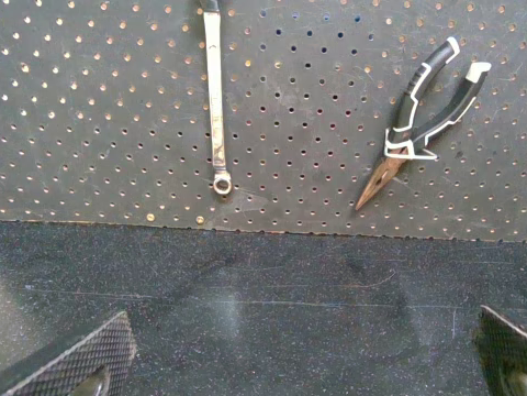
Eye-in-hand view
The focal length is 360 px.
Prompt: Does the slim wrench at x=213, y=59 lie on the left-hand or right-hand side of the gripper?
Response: Left

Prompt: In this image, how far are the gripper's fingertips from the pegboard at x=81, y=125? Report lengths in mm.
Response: 330 mm

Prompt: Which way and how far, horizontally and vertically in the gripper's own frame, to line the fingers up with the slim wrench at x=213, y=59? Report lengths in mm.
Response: Left 84 mm / up 45 mm

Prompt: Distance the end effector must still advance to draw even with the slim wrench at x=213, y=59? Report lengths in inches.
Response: 9.5 in

